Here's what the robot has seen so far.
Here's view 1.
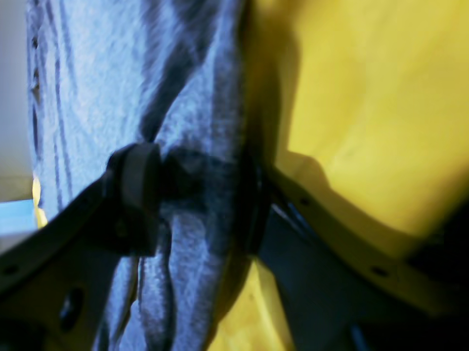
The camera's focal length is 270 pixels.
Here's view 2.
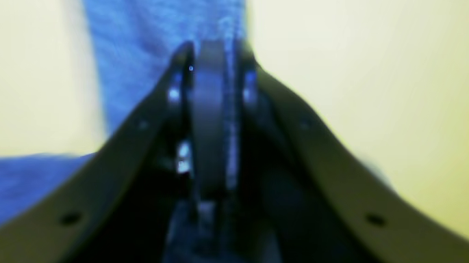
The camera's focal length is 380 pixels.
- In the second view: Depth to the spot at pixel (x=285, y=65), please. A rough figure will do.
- 163 millimeters
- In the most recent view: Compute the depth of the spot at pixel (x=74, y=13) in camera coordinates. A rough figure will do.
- 171 millimeters
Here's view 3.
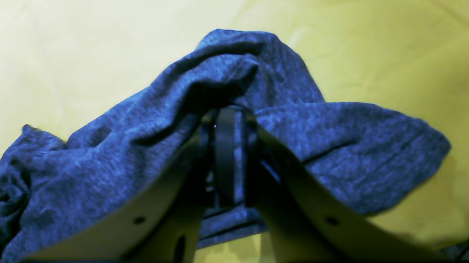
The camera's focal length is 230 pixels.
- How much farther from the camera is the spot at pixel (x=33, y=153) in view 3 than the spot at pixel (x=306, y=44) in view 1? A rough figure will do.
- 118 millimeters
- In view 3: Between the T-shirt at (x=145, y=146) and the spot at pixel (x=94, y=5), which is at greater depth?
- The spot at pixel (x=94, y=5)
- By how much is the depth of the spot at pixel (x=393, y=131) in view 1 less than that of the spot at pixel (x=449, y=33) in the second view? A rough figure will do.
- 83 millimeters
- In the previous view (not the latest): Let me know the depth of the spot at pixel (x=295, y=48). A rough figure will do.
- 162 millimeters
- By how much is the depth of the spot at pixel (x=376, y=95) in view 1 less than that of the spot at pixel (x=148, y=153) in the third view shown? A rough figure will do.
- 89 millimeters
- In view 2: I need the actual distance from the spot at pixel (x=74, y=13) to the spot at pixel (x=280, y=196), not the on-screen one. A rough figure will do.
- 136 millimeters
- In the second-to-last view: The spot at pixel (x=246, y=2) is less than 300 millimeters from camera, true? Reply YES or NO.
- YES
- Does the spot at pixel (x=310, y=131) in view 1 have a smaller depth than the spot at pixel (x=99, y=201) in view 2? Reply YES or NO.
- NO
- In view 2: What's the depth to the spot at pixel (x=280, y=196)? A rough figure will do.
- 92 millimeters
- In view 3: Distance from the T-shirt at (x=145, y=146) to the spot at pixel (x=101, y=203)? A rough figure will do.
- 52 millimeters
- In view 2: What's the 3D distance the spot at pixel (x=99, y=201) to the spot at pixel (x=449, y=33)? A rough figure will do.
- 158 millimeters
